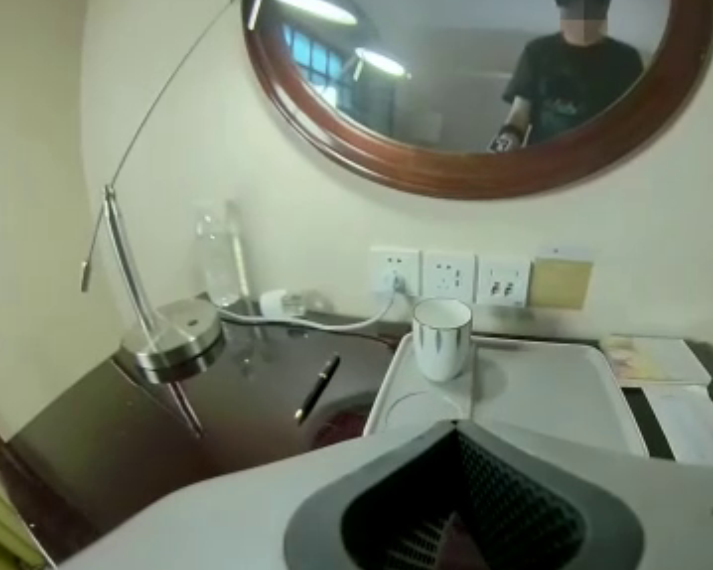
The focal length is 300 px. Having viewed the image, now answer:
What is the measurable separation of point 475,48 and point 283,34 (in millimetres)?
332

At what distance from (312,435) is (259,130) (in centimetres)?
51.8

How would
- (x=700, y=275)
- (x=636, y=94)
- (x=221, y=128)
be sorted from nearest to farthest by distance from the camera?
(x=636, y=94) → (x=700, y=275) → (x=221, y=128)

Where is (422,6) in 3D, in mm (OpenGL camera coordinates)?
(66, 417, -342)

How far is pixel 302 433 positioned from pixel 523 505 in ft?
1.123

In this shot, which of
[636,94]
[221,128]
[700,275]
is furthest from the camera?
[221,128]

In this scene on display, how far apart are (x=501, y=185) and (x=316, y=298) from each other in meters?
0.419

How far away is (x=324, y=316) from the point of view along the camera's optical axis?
0.607m

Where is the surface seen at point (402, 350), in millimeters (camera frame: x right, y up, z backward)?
(65, -98, -443)

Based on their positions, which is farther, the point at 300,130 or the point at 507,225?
the point at 300,130

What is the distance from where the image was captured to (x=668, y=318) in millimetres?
353

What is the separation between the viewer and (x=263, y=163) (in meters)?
0.566

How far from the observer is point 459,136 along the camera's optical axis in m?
0.395

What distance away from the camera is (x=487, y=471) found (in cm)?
7.7

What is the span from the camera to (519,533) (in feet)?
0.200

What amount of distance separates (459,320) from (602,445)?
23.7 cm

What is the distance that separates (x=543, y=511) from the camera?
0.054 meters

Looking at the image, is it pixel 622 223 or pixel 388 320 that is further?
pixel 388 320

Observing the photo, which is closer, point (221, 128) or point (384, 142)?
point (384, 142)

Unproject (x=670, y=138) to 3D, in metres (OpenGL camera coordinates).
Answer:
(0.458, 0.230, -0.258)

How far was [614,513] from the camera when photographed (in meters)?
0.039

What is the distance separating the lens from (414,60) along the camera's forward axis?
0.381 m

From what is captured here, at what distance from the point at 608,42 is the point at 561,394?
1.709 ft
